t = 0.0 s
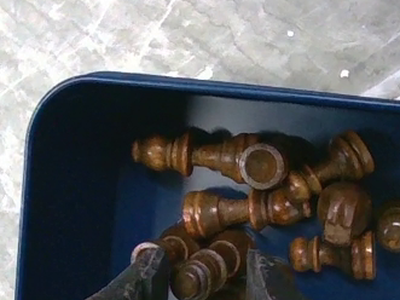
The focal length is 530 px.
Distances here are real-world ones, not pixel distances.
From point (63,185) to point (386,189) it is 10 cm.
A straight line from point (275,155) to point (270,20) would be 6 cm long.
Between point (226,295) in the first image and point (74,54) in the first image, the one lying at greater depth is point (74,54) in the first image.
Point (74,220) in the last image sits 17 cm from the camera.
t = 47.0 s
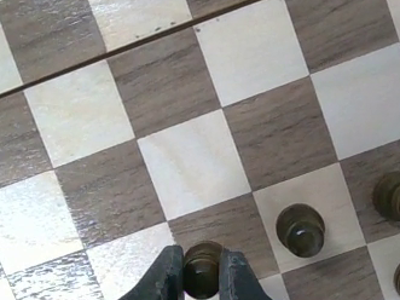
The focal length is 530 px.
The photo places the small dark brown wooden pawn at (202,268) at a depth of 13 cm.
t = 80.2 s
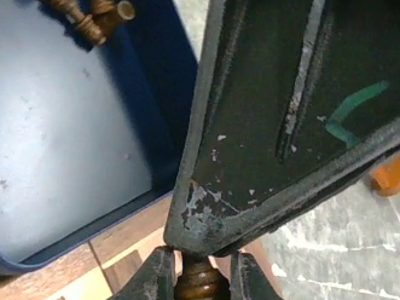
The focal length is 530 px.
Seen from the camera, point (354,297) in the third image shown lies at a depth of 55 cm.
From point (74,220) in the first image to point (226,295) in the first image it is 6 cm.
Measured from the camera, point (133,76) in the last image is 40 cm away.
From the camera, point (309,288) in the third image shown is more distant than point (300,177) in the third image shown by 37 cm.
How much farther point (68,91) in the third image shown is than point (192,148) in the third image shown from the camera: 23 cm.
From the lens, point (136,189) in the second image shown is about 18 cm away.
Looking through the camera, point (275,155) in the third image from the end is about 15 cm away.
